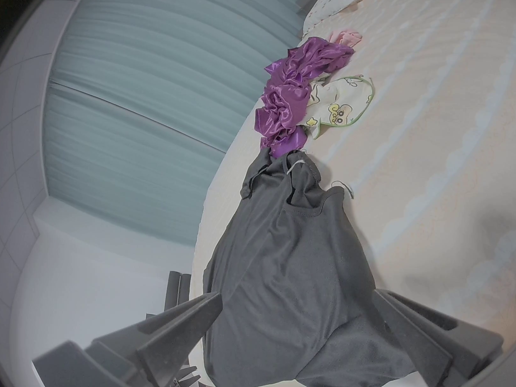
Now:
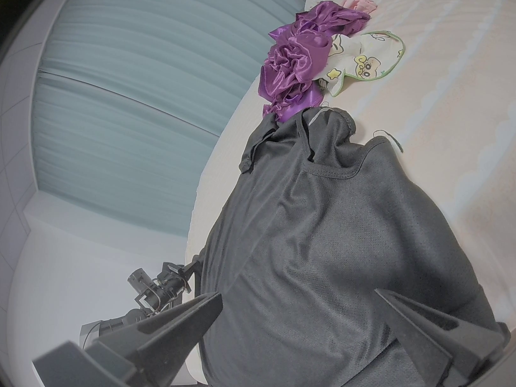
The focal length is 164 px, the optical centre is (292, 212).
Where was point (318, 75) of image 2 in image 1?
[300, 123]
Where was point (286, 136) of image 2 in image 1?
[277, 171]
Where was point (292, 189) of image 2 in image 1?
[277, 220]
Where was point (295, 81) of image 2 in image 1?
[281, 127]
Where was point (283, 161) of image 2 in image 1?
[274, 193]
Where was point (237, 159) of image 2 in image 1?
[239, 185]
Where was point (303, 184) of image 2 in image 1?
[283, 218]
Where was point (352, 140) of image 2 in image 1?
[320, 185]
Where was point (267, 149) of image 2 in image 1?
[262, 181]
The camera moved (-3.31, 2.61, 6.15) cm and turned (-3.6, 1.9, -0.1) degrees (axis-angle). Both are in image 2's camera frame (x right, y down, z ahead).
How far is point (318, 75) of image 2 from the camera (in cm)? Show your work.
Match in image 1: (300, 123)
Lens distortion: too large to triangulate
Estimated depth: about 19.5 cm
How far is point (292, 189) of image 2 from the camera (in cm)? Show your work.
Match in image 1: (277, 220)
Lens distortion: small
With the camera's turn undone = (277, 220) rotated by (3.6, -1.9, 0.1) degrees = (272, 210)
Disparity in y = 210 - 189 = 21 px
Pixels from centre = 210 - 212 = -2 px
Depth = (focal length * move down - pixels from centre * move ahead) / disparity = (164 * 2.61 - (-2) * 6.15) / 21 = (428.04 - (-12.3)) / 21 = 440.34 / 21 = 21.0 cm
